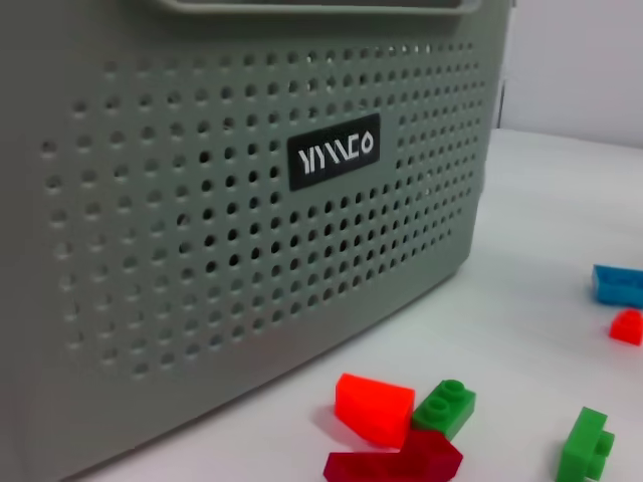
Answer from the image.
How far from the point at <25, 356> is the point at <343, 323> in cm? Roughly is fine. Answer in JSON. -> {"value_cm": 15}
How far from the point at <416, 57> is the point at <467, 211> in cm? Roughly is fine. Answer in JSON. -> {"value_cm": 12}
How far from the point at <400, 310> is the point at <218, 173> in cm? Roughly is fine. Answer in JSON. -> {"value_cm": 17}
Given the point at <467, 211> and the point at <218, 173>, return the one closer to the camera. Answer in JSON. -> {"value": "point at <218, 173>"}
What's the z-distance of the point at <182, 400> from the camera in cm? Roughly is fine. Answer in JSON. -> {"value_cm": 23}
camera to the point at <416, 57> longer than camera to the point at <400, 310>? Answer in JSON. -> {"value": false}
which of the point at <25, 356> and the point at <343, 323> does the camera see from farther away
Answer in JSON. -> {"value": "point at <343, 323>"}
